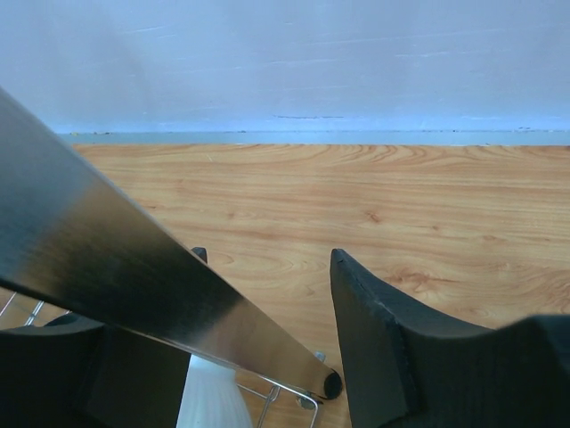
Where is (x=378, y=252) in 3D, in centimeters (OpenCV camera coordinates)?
(8.8, 3.8, 31.9)

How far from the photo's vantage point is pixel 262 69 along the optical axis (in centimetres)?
35.8

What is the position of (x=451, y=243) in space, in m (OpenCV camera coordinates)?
(0.150, 0.029, 0.306)

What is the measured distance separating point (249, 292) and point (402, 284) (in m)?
0.14

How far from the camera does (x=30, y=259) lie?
47 mm

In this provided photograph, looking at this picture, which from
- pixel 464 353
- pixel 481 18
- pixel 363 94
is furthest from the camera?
pixel 363 94

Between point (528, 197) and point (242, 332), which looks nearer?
point (242, 332)

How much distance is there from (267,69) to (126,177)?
23.3cm

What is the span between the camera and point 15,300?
0.40m

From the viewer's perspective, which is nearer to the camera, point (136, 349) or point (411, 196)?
point (136, 349)

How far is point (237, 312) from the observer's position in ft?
0.34

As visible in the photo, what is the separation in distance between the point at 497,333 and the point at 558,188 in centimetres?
34.7

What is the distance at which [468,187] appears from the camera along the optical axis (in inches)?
12.88

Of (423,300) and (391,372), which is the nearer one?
(391,372)

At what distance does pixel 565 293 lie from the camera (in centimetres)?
26.6

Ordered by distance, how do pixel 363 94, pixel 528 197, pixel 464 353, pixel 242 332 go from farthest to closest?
pixel 363 94 → pixel 528 197 → pixel 242 332 → pixel 464 353

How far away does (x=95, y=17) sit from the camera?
1.115ft

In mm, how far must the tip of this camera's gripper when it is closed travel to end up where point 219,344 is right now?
56

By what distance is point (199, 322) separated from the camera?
85 millimetres

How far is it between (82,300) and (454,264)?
0.996ft

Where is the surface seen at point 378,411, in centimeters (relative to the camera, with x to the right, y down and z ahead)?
(2.2, 4.6, 7.9)

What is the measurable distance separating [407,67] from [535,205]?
0.17 m

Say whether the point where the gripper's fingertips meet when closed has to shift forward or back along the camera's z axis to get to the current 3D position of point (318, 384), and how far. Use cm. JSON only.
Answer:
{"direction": "forward", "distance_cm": 7.7}

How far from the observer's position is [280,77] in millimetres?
362

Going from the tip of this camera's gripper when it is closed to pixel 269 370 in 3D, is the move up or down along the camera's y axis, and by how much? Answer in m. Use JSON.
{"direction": "down", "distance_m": 0.044}

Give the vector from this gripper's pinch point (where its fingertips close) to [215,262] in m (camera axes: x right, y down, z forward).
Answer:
(-0.062, 0.033, 0.208)

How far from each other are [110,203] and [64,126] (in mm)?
583
